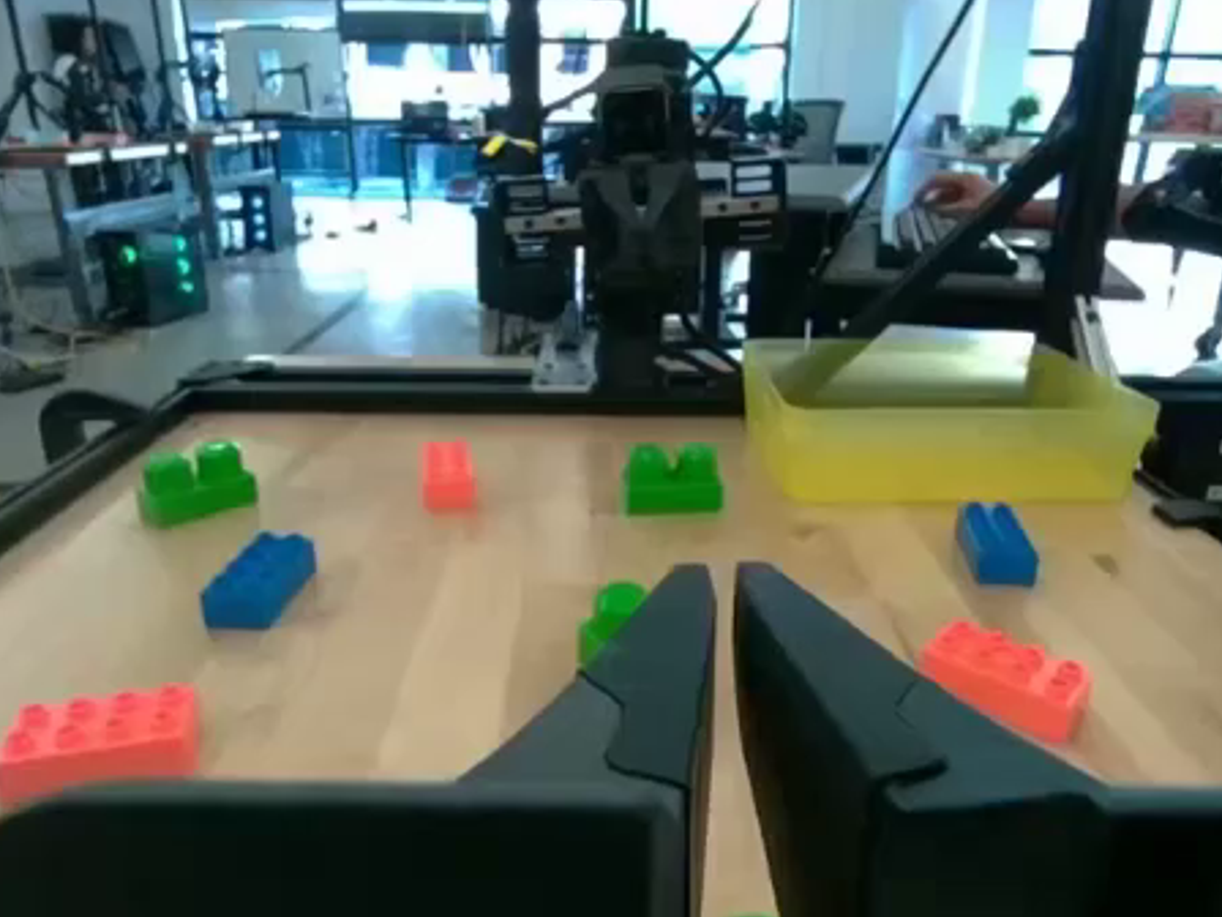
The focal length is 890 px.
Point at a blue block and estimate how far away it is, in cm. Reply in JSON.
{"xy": [244, 601], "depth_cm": 42.5}
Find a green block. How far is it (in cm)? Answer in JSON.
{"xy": [189, 492], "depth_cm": 53.6}
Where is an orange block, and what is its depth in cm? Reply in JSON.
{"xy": [1026, 686], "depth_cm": 36.8}
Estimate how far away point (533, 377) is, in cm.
76.4
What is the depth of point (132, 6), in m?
4.232
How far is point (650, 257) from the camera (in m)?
0.526
